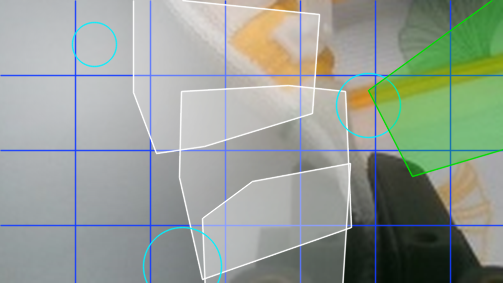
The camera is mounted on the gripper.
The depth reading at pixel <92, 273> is 122 mm.
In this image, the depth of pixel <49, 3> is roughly 132 mm.
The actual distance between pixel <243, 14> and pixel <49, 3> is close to 55 mm.
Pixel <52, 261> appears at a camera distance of 120 mm.
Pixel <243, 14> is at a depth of 100 mm.
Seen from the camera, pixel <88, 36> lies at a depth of 133 mm.
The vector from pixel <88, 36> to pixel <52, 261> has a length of 51 mm.
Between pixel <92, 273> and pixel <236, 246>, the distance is 33 mm.
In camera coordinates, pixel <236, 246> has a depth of 134 mm.
